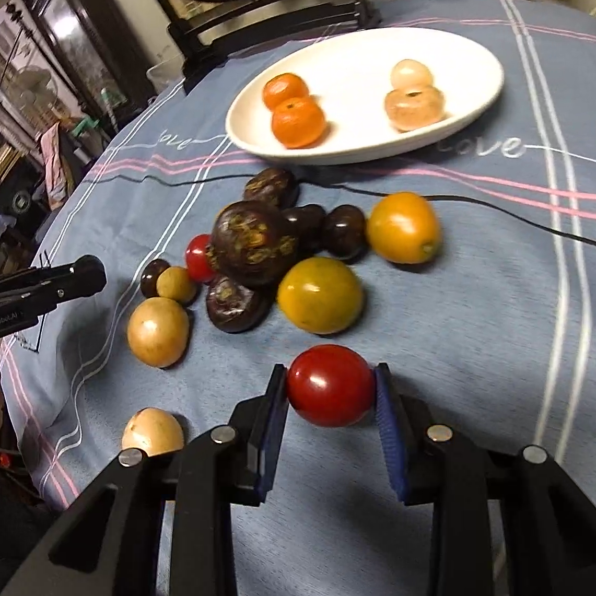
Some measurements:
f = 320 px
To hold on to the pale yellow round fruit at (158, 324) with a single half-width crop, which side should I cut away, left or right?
right

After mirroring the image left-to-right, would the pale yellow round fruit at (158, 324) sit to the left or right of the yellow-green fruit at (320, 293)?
right

